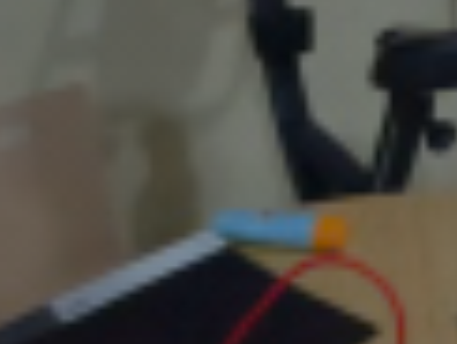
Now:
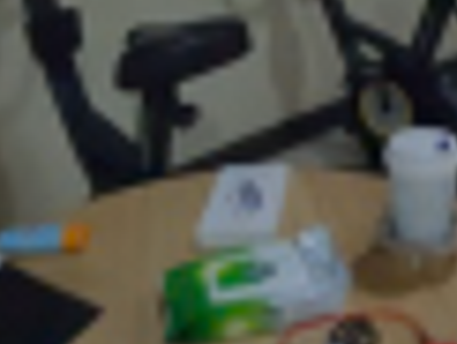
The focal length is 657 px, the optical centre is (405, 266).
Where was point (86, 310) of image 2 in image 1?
[354, 327]
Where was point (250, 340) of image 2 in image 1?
out of view
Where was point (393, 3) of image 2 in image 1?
out of view
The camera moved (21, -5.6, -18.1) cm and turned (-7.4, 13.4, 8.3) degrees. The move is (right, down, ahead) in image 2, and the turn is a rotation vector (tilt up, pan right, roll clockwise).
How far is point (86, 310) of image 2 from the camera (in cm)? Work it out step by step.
In image 1: (354, 327)
Lens distortion: too large to triangulate
Depth ~ 71.0 cm
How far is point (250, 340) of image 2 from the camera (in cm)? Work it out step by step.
In image 1: out of view, so can't triangulate
Depth ~ 68.9 cm
